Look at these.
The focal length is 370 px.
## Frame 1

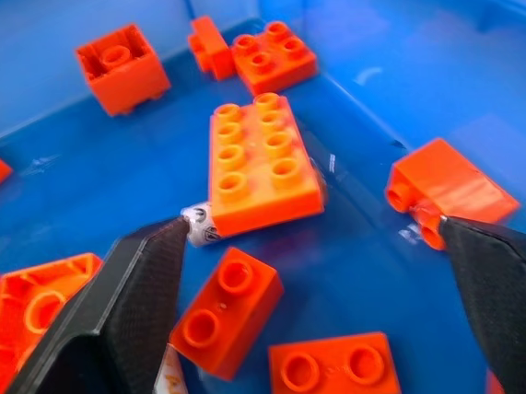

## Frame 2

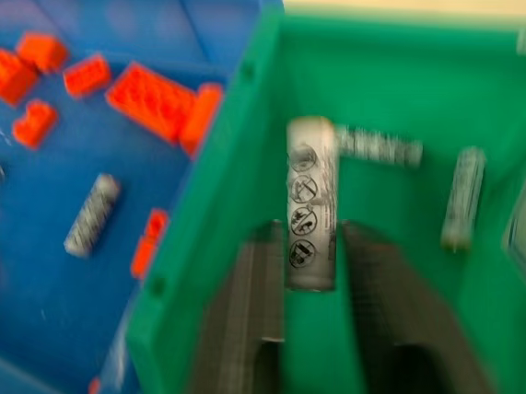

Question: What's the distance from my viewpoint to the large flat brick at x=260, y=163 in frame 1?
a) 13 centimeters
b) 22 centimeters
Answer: a)

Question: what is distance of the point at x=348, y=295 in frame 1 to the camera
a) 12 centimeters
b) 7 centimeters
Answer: a)

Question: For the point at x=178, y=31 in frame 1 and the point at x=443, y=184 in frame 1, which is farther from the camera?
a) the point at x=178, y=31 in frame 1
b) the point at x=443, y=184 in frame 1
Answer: a)

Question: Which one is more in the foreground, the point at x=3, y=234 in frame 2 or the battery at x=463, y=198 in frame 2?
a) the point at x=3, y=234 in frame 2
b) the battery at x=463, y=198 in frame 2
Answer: b)

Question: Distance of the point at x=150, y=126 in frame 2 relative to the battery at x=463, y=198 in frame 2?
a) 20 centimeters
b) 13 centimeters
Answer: a)

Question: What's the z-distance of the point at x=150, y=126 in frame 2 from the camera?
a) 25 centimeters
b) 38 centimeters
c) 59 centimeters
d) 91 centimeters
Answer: a)

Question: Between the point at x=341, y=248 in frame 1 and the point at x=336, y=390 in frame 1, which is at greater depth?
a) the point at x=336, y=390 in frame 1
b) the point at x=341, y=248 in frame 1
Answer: b)

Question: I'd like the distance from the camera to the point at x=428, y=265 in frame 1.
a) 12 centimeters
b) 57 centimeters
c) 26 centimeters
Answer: a)

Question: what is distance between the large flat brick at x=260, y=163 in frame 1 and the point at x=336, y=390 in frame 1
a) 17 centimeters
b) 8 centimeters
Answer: b)

